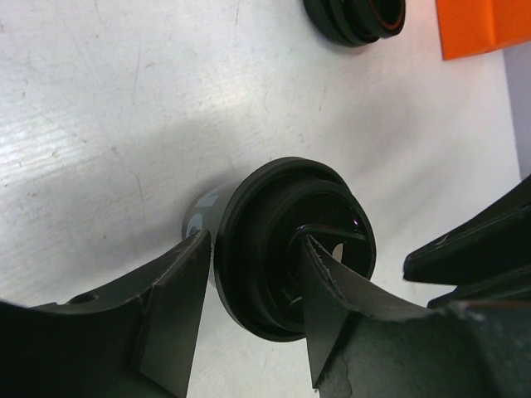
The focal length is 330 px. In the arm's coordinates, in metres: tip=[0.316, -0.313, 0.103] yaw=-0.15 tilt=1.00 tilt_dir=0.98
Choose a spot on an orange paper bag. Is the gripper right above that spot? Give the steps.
Orange paper bag: pixel (474, 26)
Where the gripper would land: (252, 240)
Gap right in the image: about 0.315 m
Gap up in the image: about 0.209 m
Image right, in the arm's axes = (cos(yaw), sin(yaw)) = (cos(-0.15), sin(-0.15)) = (0.989, -0.149)
Image up, in the arm's axes = (-sin(yaw), cos(yaw)) = (0.149, 0.989)
Move = gap right * image right + gap up * image up = 0.315 * (0.989, -0.149) + 0.209 * (0.149, 0.989) = (0.343, 0.160) m
Goal = tip + move = (0.316, -0.313) + (0.343, 0.160) = (0.659, -0.153) m
Length of the move = sqrt(0.343^2 + 0.160^2) = 0.378 m
Lined up (within 0.02 m)? 0.378 >= 0.02, so no
